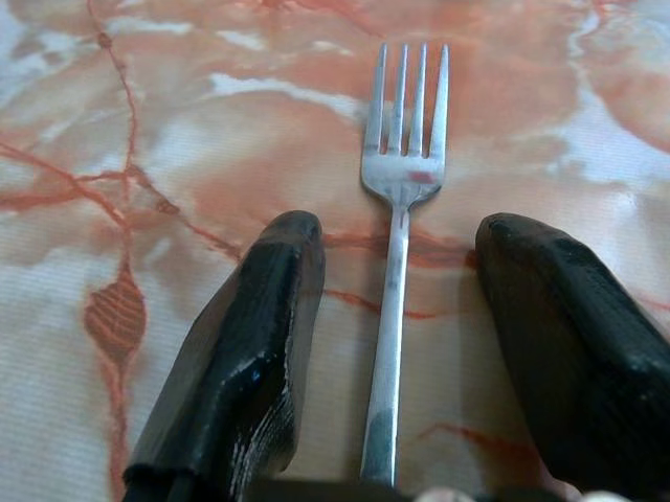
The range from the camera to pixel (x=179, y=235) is 4 inches.
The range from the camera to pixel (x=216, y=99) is 6 inches.
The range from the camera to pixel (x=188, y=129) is 5 inches.
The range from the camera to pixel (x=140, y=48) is 6 inches.
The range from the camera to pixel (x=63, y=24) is 7 inches.
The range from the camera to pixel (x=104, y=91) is 6 inches.
